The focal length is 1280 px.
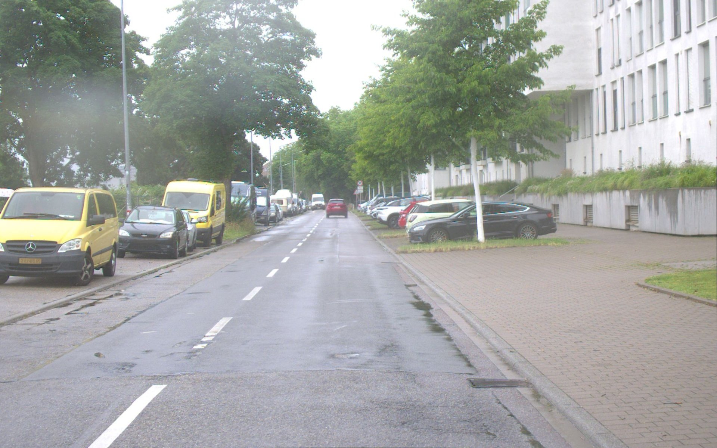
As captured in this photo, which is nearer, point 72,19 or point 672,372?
point 672,372

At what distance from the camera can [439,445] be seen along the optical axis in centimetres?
771

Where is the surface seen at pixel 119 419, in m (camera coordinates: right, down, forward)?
(-1.56, 1.31, 8.44)

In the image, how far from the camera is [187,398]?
929 cm

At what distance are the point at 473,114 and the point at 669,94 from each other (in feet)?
57.5

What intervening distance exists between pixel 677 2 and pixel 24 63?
38.0 metres

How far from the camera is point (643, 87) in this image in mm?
57117

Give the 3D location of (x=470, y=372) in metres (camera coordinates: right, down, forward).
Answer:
(0.98, 1.29, 10.92)

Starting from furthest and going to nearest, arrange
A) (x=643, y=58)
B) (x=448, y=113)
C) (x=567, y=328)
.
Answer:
(x=643, y=58) → (x=448, y=113) → (x=567, y=328)

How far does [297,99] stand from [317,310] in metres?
51.9

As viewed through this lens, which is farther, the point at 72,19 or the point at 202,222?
the point at 72,19

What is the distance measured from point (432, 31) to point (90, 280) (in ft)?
53.7

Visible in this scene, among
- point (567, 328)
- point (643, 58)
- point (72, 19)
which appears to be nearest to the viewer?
point (567, 328)

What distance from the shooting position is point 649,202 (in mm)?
42759

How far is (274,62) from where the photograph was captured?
65678mm

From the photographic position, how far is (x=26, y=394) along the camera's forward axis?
982 centimetres

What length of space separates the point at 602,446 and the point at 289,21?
59028 mm

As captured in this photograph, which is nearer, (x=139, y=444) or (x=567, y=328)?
(x=139, y=444)

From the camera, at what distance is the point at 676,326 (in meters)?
13.3

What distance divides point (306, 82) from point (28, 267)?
4186 centimetres

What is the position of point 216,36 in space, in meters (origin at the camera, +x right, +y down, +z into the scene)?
(-6.82, -8.90, 62.62)

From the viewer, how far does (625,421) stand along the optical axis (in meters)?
8.35

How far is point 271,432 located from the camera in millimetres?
8013
